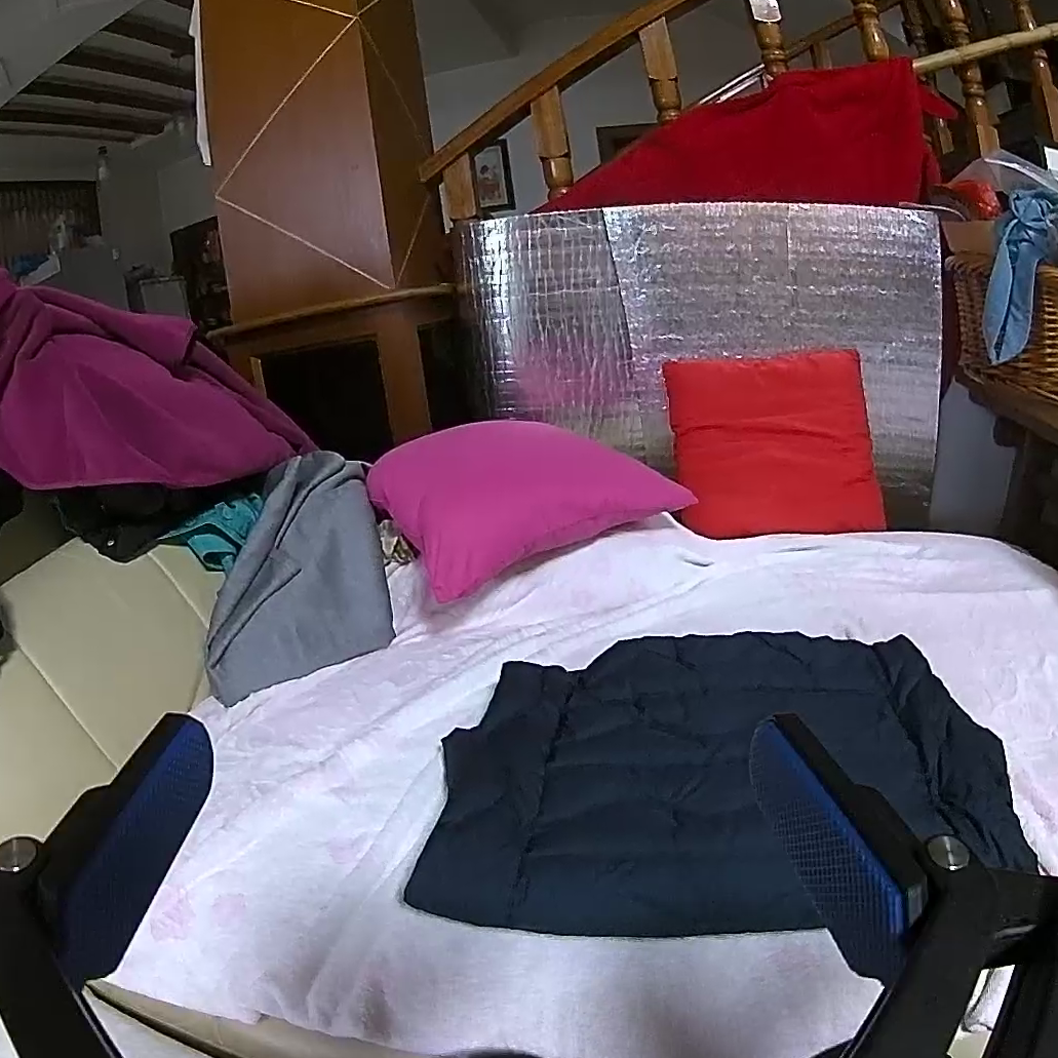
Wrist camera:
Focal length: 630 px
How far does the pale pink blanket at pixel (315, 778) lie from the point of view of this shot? 57.4 centimetres
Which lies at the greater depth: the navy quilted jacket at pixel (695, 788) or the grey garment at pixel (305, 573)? the grey garment
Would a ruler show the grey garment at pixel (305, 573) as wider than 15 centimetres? yes
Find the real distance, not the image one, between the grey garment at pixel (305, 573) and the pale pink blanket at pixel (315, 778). 33.7 centimetres
